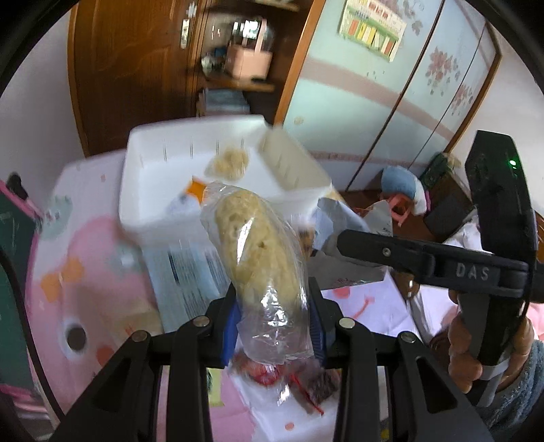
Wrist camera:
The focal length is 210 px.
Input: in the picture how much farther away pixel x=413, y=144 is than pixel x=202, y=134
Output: about 0.980 meters
